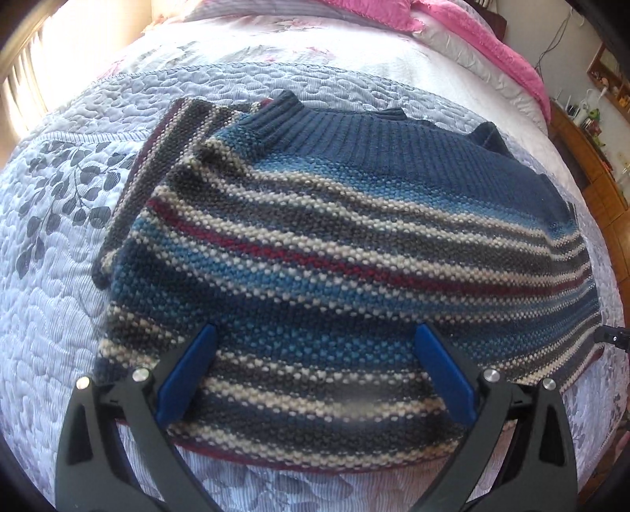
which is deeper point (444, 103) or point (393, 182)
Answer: Point (444, 103), I'd say.
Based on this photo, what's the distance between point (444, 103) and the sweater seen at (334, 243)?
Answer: Best guess: 31.9 centimetres.
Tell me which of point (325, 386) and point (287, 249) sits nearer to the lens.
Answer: Point (325, 386) is closer.
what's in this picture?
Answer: A folded striped knit sweater in blue, grey, cream and dark red lies on a quilted bedspread, with blue-padded gripper fingers in front of it and wooden furniture off to the right.
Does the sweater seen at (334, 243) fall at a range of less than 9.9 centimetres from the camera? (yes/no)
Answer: No
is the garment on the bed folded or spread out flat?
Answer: folded
